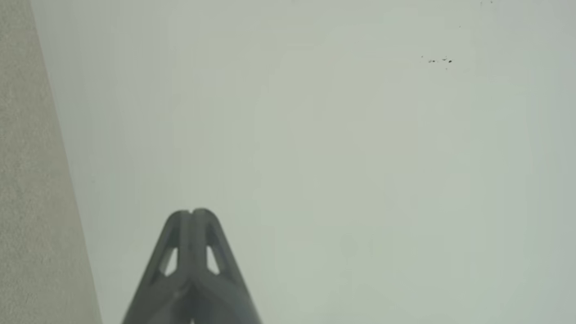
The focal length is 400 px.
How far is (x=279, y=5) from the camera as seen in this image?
22.34 inches

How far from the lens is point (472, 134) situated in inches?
28.92

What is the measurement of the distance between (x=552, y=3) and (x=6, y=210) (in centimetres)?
72.9

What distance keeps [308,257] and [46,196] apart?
59.3cm

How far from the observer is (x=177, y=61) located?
57.4 centimetres

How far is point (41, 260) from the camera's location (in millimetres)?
292

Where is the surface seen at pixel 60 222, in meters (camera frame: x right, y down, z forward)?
(-0.211, 0.056, 0.338)

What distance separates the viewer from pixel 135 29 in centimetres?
53.9

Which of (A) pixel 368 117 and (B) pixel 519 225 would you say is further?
(B) pixel 519 225

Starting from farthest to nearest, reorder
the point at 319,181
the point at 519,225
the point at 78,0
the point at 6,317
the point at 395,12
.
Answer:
the point at 519,225, the point at 319,181, the point at 395,12, the point at 78,0, the point at 6,317

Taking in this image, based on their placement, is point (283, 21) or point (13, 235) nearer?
point (13, 235)

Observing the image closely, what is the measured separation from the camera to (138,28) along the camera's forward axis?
0.540 m

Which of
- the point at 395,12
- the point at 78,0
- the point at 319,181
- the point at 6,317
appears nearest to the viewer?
the point at 6,317

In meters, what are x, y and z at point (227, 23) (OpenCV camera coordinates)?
(-0.086, -0.192, 0.564)

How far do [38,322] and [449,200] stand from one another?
71.9 cm

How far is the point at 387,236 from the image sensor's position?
828 mm

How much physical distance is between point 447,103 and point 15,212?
2.079 feet

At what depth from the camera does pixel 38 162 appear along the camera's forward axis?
0.297m

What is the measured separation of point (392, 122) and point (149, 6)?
413 millimetres

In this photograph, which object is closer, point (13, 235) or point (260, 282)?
point (13, 235)

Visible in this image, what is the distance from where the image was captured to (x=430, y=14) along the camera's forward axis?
61.8cm

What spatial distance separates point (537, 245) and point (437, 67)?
1.584ft

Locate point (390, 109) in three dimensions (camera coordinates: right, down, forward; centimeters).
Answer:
(15.6, -8.2, 68.2)
